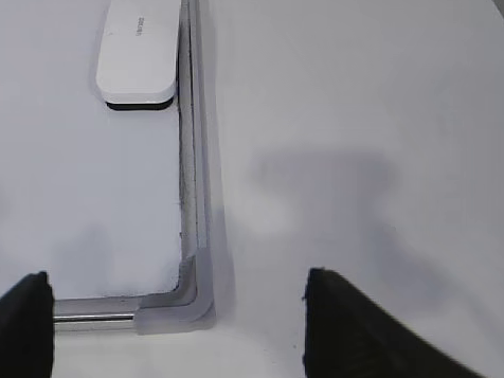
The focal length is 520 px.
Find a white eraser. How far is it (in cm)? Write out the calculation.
Location: (140, 39)
Edge pixels: (100, 46), (177, 51)
Apparent span = sqrt((177 - 100)**2 + (51 - 46)**2) = 77 px
Real span ~ 6.6 cm
Depth = focal length * real span / apparent span = 520 * 6.6 / 77 = 44.6 cm
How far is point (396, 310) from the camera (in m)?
0.309
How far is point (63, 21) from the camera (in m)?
0.472
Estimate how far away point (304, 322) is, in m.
0.307
